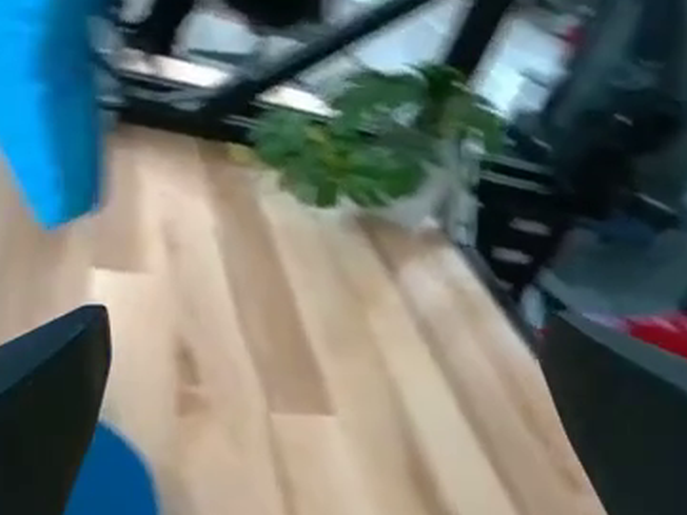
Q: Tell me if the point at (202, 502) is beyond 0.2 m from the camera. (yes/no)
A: yes
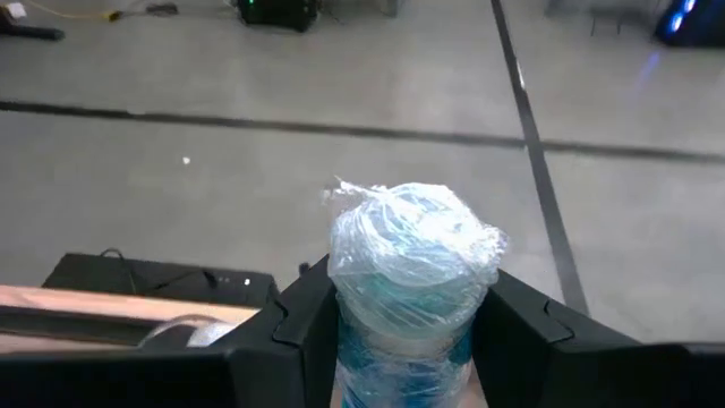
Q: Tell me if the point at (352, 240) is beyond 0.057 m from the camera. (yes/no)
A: yes
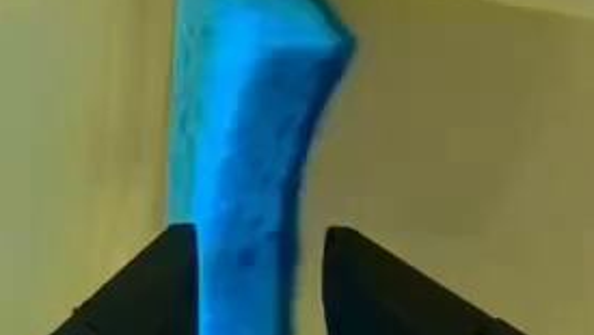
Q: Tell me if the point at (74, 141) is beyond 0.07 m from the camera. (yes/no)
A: yes
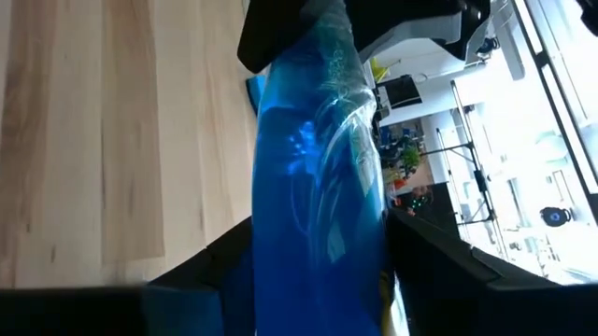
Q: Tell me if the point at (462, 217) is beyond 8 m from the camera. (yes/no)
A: no
